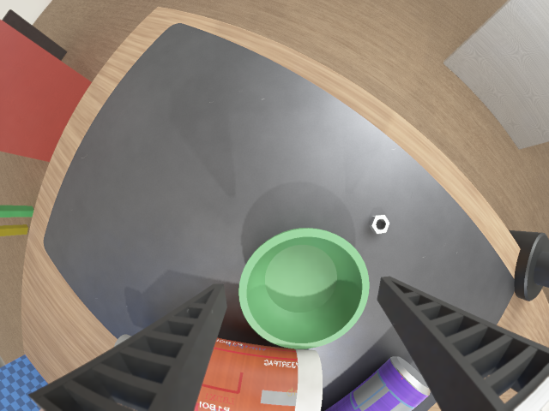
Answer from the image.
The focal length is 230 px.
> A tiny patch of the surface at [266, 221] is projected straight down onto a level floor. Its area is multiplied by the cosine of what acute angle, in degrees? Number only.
0
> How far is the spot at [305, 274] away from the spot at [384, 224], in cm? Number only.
6.8
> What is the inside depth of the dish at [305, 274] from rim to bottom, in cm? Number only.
2.9
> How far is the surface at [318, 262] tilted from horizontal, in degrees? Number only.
0
